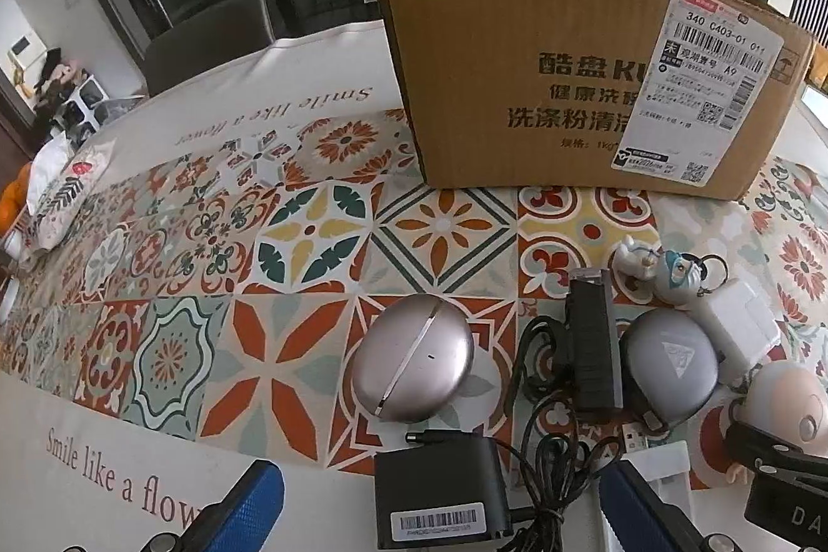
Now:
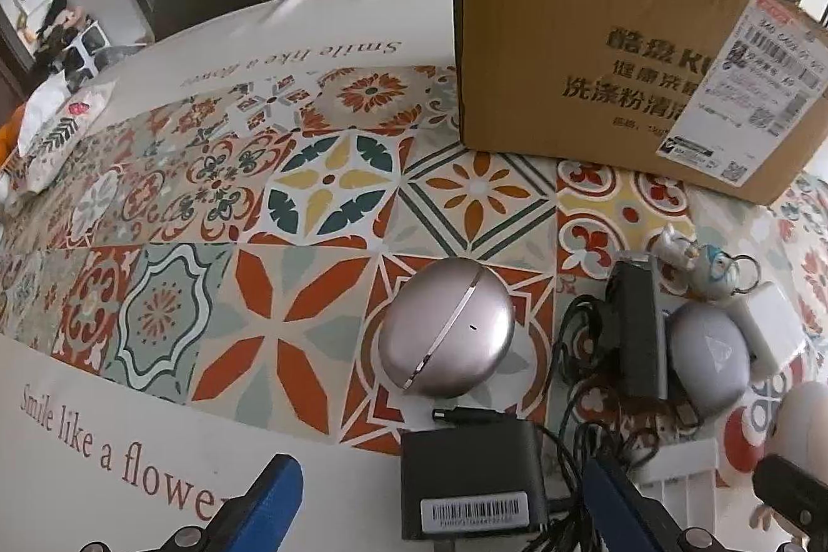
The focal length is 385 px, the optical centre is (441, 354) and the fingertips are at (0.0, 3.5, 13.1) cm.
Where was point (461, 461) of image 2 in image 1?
[424, 477]
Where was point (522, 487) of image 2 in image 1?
[478, 498]
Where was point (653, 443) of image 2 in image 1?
[617, 451]
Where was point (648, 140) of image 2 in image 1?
[600, 156]
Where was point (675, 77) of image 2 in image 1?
[612, 90]
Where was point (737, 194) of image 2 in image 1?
[703, 193]
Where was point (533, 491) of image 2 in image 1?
[489, 501]
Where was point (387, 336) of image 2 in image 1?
[360, 369]
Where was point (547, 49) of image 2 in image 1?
[483, 86]
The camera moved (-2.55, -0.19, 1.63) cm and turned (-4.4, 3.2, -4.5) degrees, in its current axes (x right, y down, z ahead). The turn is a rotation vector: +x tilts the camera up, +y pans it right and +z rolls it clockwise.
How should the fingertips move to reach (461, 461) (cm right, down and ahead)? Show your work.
Match in image 1: (424, 477)
Lens distortion: small
With the camera's turn undone = (424, 477) rotated by (4.4, -3.2, 4.5) degrees = (395, 443)
Parallax in x = 395 - 461 = -66 px
Pixels from centre = 395 - 441 = -46 px
Depth = (focal length * move right - pixels from centre * move ahead) / parallax = (385 * (-2.55) - (-46) * 1.63) / (-66) = (-981.75 - (-74.98)) / (-66) = -906.77 / (-66) = 13.7 cm
Right of the camera = (x - centre x) * depth / focal length = (461 - 441) * 13.7 / 385 = 0.7 cm
Down from the camera = (y - centre y) * depth / focal length = (461 - 354) * 13.7 / 385 = 3.8 cm
Offset = (right, down, depth) - fingertips = (0.7, 3.8, 13.7) - (0.0, 3.5, 13.1) = (0.7, 0.3, 0.6) cm
Would closing now pinch that exact spot? yes
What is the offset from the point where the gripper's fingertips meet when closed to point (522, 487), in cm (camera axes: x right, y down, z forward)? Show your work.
Match in image 1: (478, 498)
Lens distortion: small
With the camera's turn undone = (478, 498) rotated by (4.4, -3.2, 4.5) degrees = (446, 466)
Parallax in x = 446 - 522 = -76 px
Pixels from centre = 446 - 441 = 5 px
Depth = (focal length * move right - pixels from centre * move ahead) / parallax = (385 * (-2.55) - 5 * 1.63) / (-76) = (-981.75 - 8.15) / (-76) = -989.9 / (-76) = 13.0 cm
Right of the camera ≈ 2.9 cm
Down from the camera ≈ 4.8 cm
Offset = (right, down, depth) - fingertips = (2.9, 4.8, 13.0) - (0.0, 3.5, 13.1) = (2.9, 1.3, -0.1) cm
Would closing now pinch that exact spot? maybe
